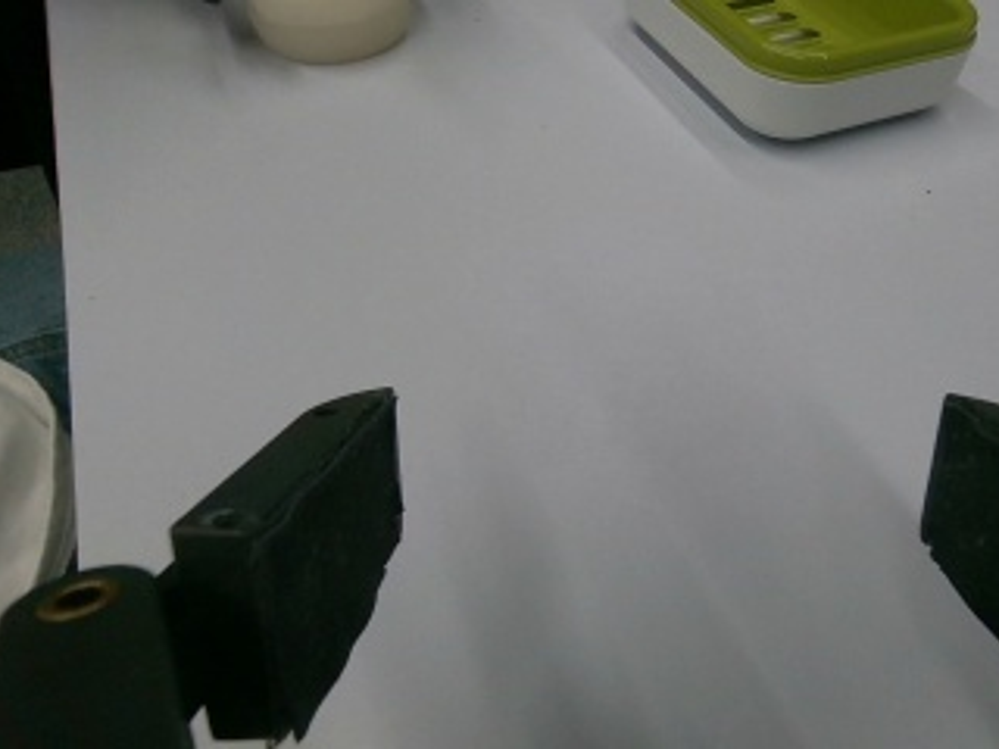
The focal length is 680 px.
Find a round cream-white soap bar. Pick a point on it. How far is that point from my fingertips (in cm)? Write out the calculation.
Where the fingertips would meet: pixel (648, 413), depth: about 11.2 cm
Round cream-white soap bar: pixel (326, 32), depth: about 28.2 cm
Ahead = object depth - fingertip depth = 28.2 - 11.2 = 17.0 cm
Right of the fingertips: about -12.1 cm
Down from the fingertips: about -14.9 cm
Straight-line distance = sqrt(ahead^2 + right^2 + down^2) = sqrt(17.0^2 + (-12.1)^2 + (-14.9)^2) = 25.6 cm
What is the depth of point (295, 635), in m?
0.066
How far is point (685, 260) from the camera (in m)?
0.209
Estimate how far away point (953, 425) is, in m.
0.090
